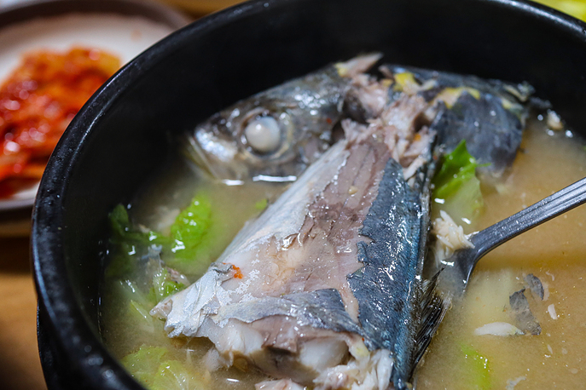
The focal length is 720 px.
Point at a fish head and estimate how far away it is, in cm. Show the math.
Location: (263, 140)
Edges: (193, 146), (336, 121)
Apparent size = √((336 − 193)² + (146 − 121)²) = 145 px
Actual size ≈ 4.3 cm
Distance = focal length × actual size ÷ apparent size = 720 × 4.3 ÷ 145 = 21.4 cm
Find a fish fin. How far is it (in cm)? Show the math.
Location: (429, 316)
Edges: (414, 368), (441, 271)
Apparent size = √((441 − 414)² + (368 − 271)²) = 101 px
Actual size ≈ 2.4 cm
Distance = focal length × actual size ÷ apparent size = 720 × 2.4 ÷ 101 = 17.1 cm
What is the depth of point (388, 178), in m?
0.187
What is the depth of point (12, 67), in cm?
28.1
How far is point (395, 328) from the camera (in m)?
0.160
